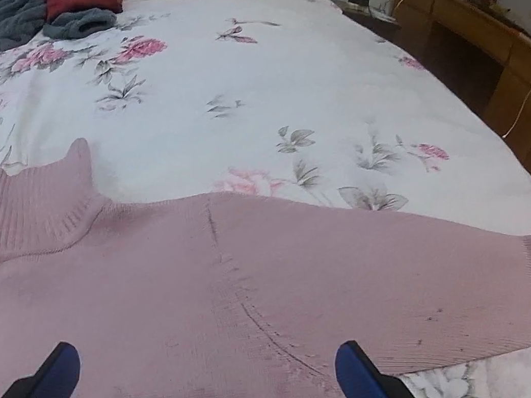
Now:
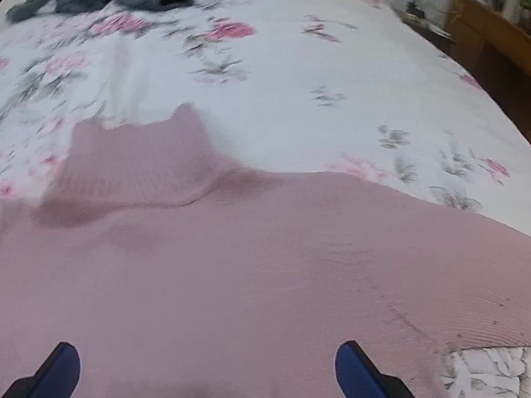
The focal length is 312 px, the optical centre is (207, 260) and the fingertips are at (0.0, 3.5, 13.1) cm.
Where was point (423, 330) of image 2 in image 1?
[311, 364]
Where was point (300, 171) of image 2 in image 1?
[178, 197]
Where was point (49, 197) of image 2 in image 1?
out of view
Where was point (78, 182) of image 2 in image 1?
out of view
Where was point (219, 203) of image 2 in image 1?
[96, 243]
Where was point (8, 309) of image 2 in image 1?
out of view
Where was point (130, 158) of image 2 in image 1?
[23, 205]
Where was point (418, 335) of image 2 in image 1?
[305, 370]
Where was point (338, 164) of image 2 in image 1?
[224, 181]
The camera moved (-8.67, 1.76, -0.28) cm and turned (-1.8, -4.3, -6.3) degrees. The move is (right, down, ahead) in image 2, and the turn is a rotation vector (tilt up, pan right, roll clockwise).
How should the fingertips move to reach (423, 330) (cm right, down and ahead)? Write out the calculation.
In image 1: (311, 364)
Lens distortion: too large to triangulate
Depth ≈ 19.2 cm
Right of the camera ≈ 16.4 cm
Down from the camera ≈ 5.3 cm
Offset = (right, down, depth) - fingertips = (16.4, 5.3, 19.2) - (0.0, 3.5, 13.1) = (16.4, 1.8, 6.1) cm
Would closing now pinch that exact spot? no
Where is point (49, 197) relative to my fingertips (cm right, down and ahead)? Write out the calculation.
In image 1: out of view, so can't triangulate
Depth ≈ 24.8 cm
Right of the camera ≈ -14.1 cm
Down from the camera ≈ -5.6 cm
Offset = (right, down, depth) - fingertips = (-14.1, -5.6, 24.8) - (0.0, 3.5, 13.1) = (-14.1, -9.1, 11.7) cm
Would closing now pinch that exact spot? no
